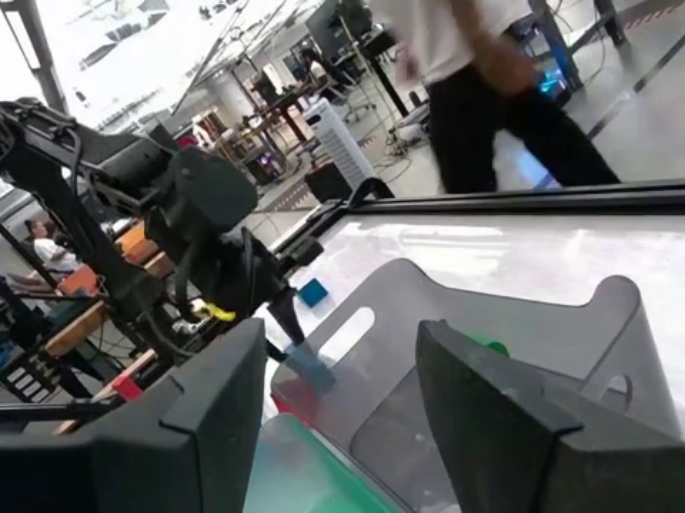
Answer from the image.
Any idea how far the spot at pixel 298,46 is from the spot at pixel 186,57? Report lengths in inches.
Straight line: 39.5 in.
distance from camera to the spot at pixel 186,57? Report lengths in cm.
Approximately 398.4 cm.
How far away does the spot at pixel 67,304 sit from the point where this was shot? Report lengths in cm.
The camera is 194.0 cm from the spot at pixel 67,304.
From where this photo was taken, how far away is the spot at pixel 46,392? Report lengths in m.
The depth is 1.791 m.
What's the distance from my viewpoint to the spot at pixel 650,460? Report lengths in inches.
1.9 in, roughly.
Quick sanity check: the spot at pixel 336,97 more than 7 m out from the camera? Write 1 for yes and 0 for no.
0
